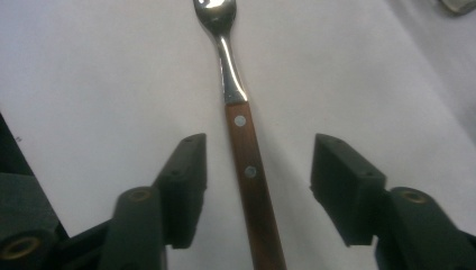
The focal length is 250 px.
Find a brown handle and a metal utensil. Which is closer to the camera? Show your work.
Brown handle: pixel (263, 236), depth: about 9.9 cm
Metal utensil: pixel (244, 137), depth: about 12.7 cm
Compare the depths: 9.9 < 12.7
Closer to the camera: brown handle
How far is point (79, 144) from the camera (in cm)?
13.7
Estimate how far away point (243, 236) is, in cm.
13.3
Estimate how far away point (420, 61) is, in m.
0.141
